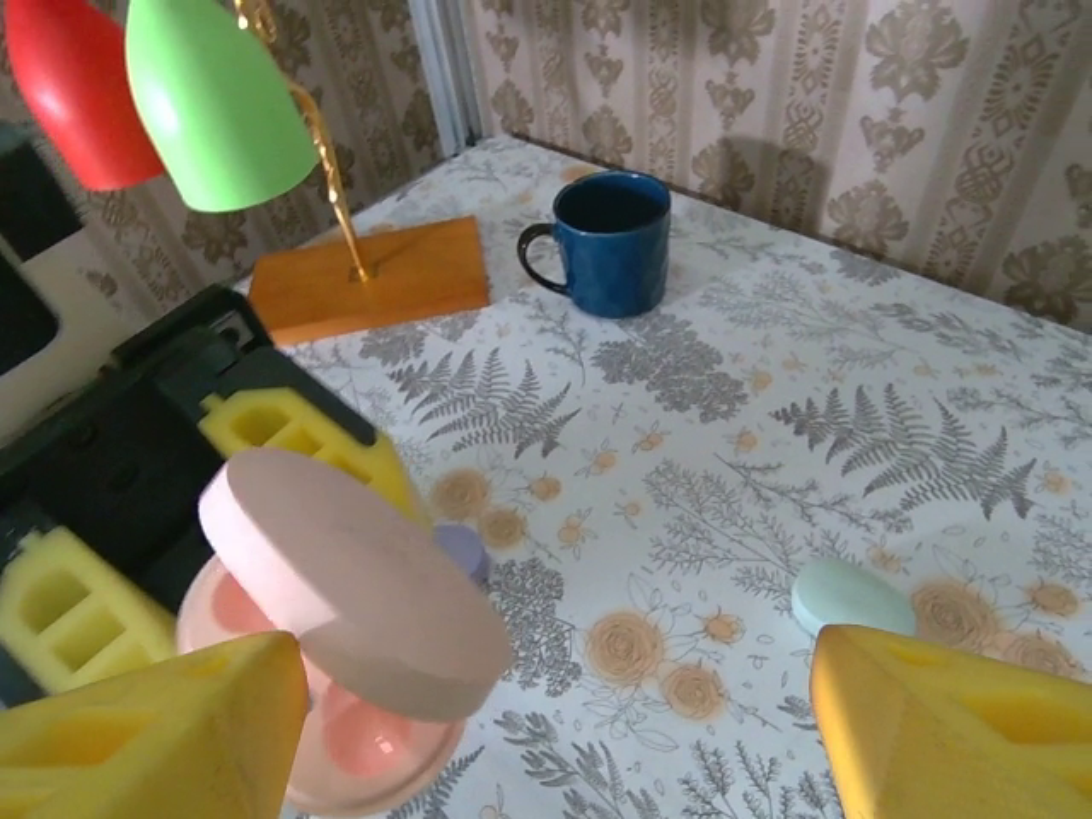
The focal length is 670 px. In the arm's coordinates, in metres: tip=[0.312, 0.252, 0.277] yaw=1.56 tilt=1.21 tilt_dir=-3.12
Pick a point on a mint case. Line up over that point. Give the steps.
Mint case: pixel (852, 598)
Going straight down, the gripper lands: below the image
Error right in the image ≈ 0.130 m
Error up in the image ≈ 0.125 m
Image right, in the arm's axes = (cos(yaw), sin(yaw)) = (cos(1.56), sin(1.56)) = (0.011, 1.000)
Image up, in the arm's axes = (-sin(yaw), cos(yaw)) = (-1.000, 0.011)
Move = error right × image right + error up × image up = 0.130 × (0.011, 1.000) + 0.125 × (-1.000, 0.011) = (-0.124, 0.131) m
New position = tip + move = (0.312, 0.252) + (-0.124, 0.131) = (0.188, 0.383) m
Length of the move = √((-0.124)² + 0.131²) = 0.180 m
Lined up to begin with (within 0.02 m)? 0.180 ≥ 0.02, so no
